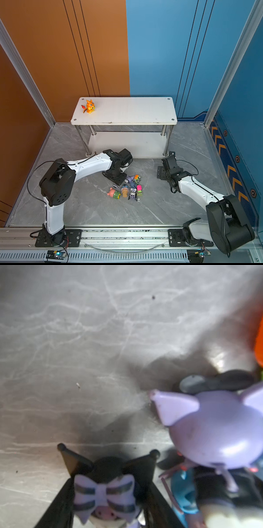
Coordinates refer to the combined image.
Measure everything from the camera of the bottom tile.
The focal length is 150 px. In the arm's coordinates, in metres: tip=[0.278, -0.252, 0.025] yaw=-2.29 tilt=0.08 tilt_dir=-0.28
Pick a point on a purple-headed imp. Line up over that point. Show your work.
Purple-headed imp: pixel (220, 431)
Spot straight below the gripper: (108, 469)
Error right in the picture ≈ 0.042 m
Error up in the picture ≈ 0.052 m
Picture right, in the arm's axes = (cos(yaw), sin(yaw)) = (cos(-2.29), sin(-2.29)) = (-0.659, -0.752)
Picture up, in the arm's axes = (-sin(yaw), cos(yaw)) = (0.752, -0.659)
Move = error right · picture right + error up · picture up = 0.042 · (-0.659, -0.752) + 0.052 · (0.752, -0.659) = (0.011, -0.066) m
Goal = tip + move = (0.278, -0.252) + (0.011, -0.066) = (0.289, -0.318) m
Length of the move = √(0.011² + (-0.066)²) = 0.067 m
Lined up to begin with (within 0.02 m)? 0.067 ≥ 0.02, so no
